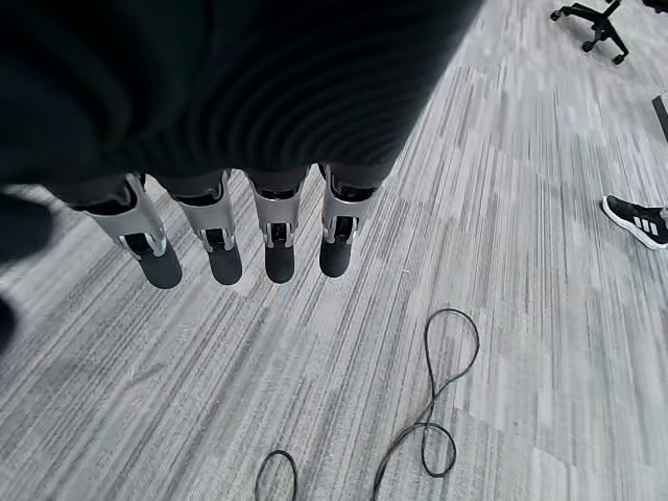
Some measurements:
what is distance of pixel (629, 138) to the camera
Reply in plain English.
Close to 52.3 inches.
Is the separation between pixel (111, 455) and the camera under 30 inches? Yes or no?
Yes
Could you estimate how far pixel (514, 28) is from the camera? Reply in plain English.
The depth is 61.1 inches.
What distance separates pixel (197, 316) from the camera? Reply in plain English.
Roughly 22.2 inches.
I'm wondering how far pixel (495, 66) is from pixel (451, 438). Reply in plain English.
Estimated: 56.5 inches.
